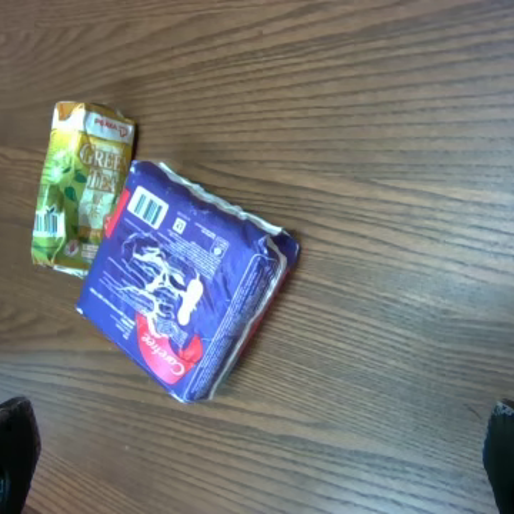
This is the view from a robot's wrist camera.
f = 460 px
Q1. Looking at the image, does the green packet at (89,150) sit to the right of the end effector? Reply YES or NO.
A1. NO

Q2. Project the fingertip-to-green packet at (89,150) vector onto the approach axis: how long is it, in cm? Number only.
A2. 29.4

